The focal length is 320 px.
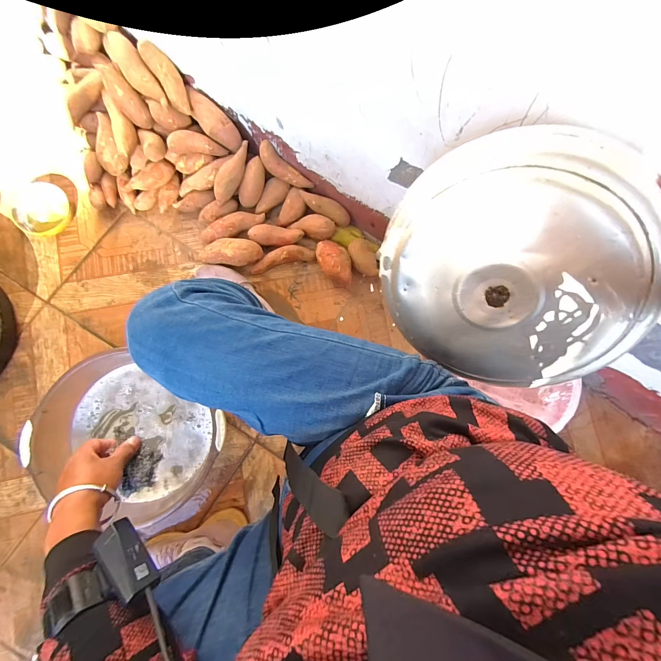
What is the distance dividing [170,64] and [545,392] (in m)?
1.053

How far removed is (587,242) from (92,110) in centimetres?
100.7

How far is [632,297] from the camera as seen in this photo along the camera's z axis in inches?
13.46

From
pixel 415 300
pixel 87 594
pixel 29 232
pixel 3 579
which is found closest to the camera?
pixel 87 594

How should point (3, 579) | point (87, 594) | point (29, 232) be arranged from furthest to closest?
point (29, 232) → point (3, 579) → point (87, 594)

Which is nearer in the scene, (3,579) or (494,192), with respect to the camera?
(494,192)

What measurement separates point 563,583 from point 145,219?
985 millimetres

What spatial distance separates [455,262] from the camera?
1.324 ft

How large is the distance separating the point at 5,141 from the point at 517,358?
126.3 centimetres

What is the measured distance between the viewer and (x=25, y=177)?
2.672ft

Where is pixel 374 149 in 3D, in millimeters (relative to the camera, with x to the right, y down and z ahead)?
(83, -341, 601)

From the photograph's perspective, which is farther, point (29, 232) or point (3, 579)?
point (29, 232)

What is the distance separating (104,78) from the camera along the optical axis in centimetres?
68.3

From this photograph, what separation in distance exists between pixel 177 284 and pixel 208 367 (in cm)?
11.0

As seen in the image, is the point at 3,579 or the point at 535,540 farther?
the point at 3,579

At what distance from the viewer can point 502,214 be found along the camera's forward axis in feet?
1.174

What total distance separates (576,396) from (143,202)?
1.062m

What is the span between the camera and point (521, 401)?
0.672 m

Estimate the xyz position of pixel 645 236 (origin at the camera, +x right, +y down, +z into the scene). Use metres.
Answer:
(0.310, -0.092, 0.315)

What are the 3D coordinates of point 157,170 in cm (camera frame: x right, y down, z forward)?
(-41.2, -38.2, 76.2)

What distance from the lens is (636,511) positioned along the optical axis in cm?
15.1

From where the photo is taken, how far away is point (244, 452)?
759 millimetres

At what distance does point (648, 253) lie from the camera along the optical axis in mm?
320
